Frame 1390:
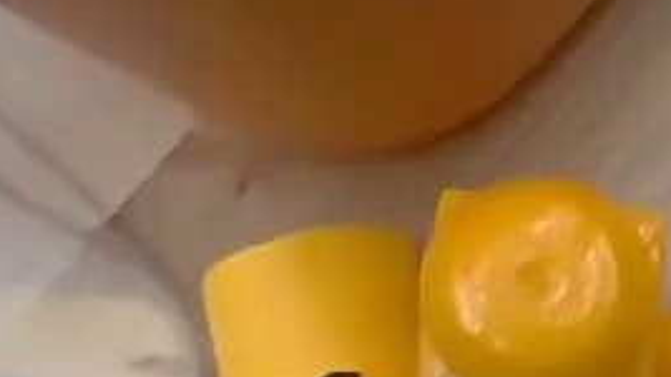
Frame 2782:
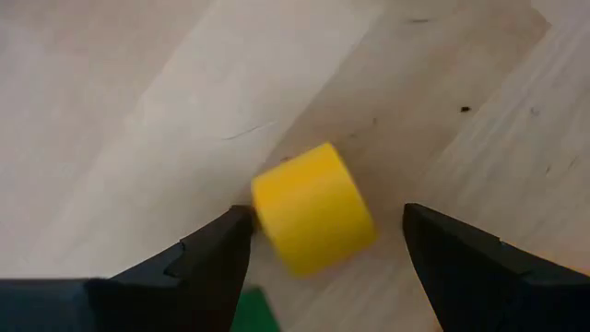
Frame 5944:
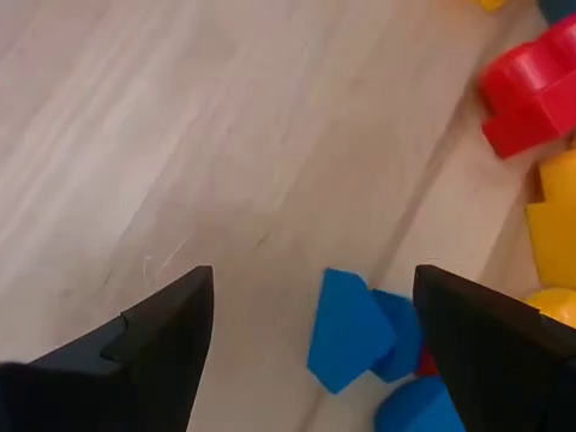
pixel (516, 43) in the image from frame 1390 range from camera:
0.125 metres
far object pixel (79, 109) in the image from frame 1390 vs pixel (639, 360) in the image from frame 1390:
pixel (79, 109) in the image from frame 1390
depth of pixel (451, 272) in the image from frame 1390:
0.088 metres
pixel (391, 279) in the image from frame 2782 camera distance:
0.109 metres
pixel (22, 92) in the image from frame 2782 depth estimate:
0.097 metres
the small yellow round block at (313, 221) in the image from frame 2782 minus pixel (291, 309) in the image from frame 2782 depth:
-0.027 metres
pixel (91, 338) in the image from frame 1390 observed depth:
0.160 metres
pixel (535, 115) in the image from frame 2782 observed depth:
0.102 metres
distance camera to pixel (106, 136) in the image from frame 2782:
0.099 metres
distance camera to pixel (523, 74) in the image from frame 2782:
0.100 metres
